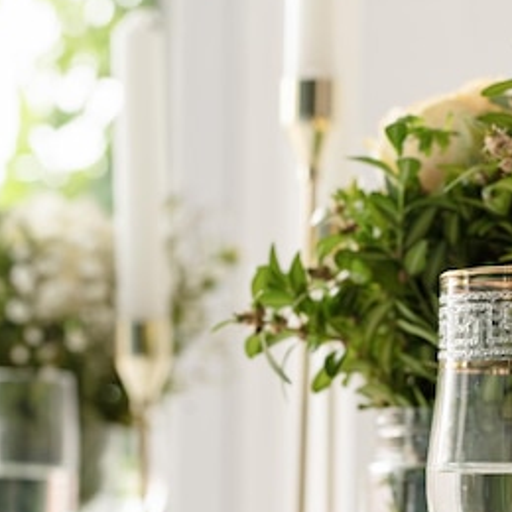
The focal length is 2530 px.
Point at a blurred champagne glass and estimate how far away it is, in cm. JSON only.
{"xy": [24, 485], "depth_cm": 124.0}
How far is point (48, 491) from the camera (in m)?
1.243
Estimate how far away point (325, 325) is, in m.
0.935
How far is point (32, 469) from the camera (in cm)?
124.2
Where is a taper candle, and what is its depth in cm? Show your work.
Location: (140, 168)
Edge pixels: (140, 10), (140, 318)
Span in pixels = 318 − 10 = 308 px
Physical span ≈ 15.8 cm
Depth = focal length × physical span / span in pixels = 2530 × 15.8 / 308 = 129.8 cm
